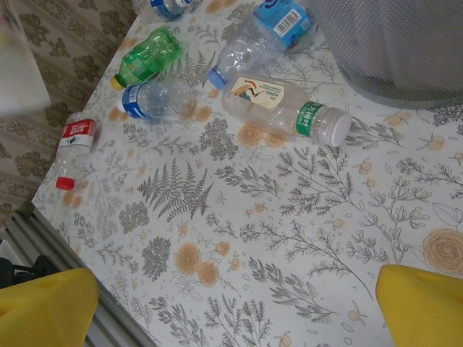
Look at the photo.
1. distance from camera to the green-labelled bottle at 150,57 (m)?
0.543
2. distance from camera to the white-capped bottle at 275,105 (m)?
0.324
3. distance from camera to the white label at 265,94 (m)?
0.337
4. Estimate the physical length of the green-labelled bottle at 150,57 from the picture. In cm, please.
16.4
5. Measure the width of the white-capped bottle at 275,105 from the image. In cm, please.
6.0
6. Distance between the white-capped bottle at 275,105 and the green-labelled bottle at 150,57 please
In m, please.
0.336
